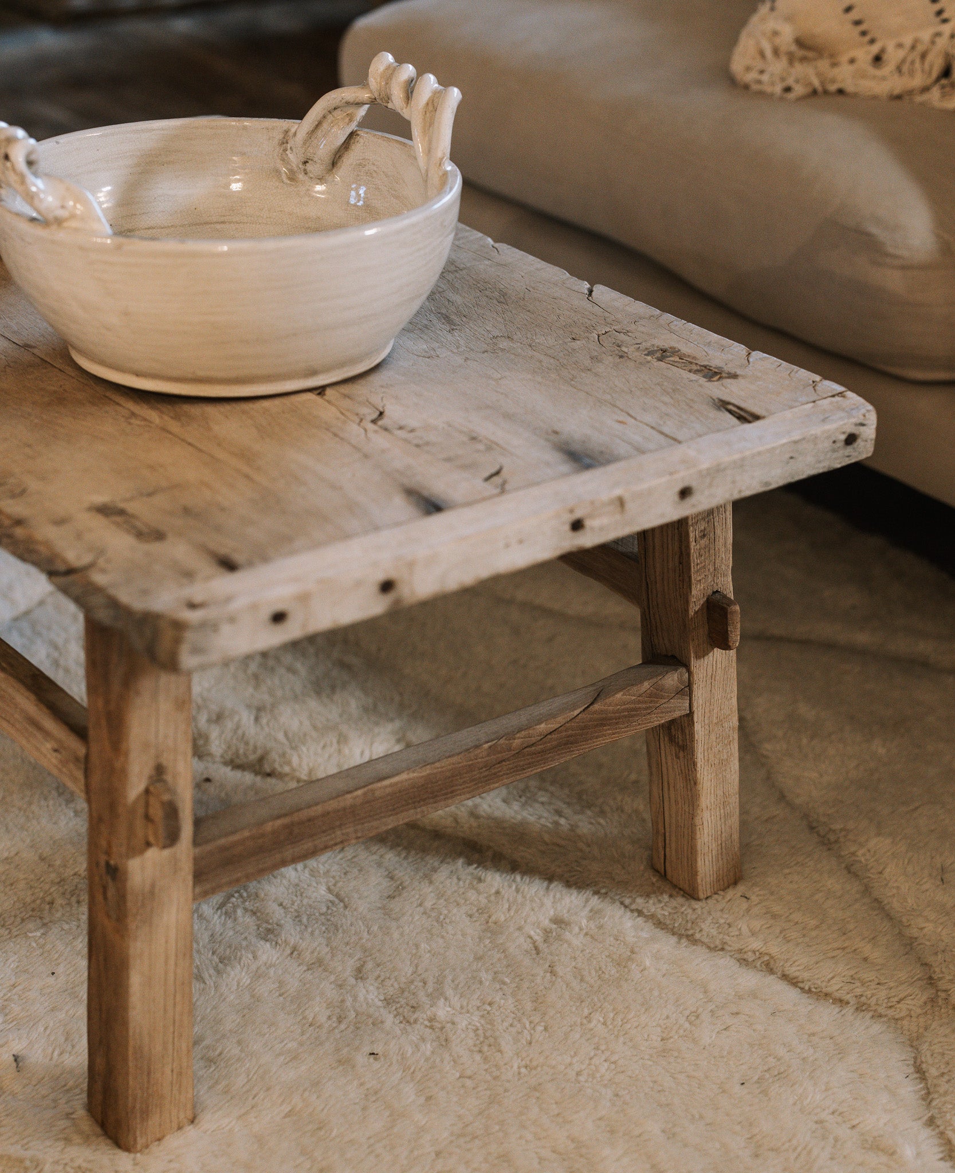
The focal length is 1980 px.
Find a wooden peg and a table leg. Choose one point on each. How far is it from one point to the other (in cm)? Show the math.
Wooden peg: pixel (161, 814), depth ≈ 131.5 cm
Table leg: pixel (137, 893), depth ≈ 133.6 cm
Gap in the image plane ≈ 5.9 cm
Depth gap = 133.6 − 131.5 = 2.1 cm
Distance = √(gap in the image plane² + depth gap²) = √(5.9² + 2.1²) = 6.3 cm
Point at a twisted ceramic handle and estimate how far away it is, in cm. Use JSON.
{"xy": [353, 109], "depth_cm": 154.5}
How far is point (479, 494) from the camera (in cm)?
129.6
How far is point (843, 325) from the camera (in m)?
1.929
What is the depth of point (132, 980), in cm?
135.4
